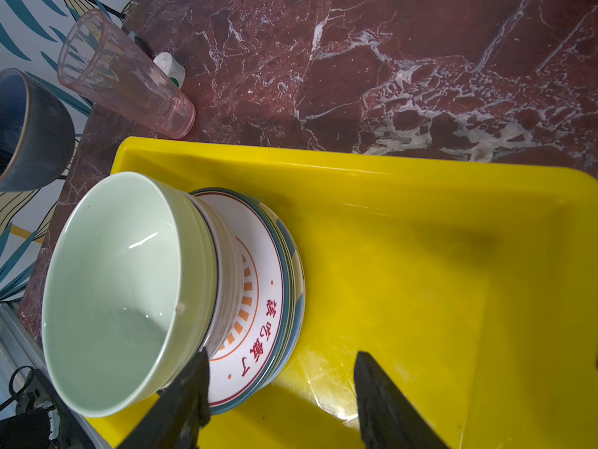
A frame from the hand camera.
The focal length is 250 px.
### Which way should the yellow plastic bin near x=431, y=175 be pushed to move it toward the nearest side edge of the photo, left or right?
Right

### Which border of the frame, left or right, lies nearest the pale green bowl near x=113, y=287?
Left

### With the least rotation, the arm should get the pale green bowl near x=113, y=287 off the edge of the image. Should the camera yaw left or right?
Right

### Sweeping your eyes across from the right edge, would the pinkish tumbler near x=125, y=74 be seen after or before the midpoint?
After

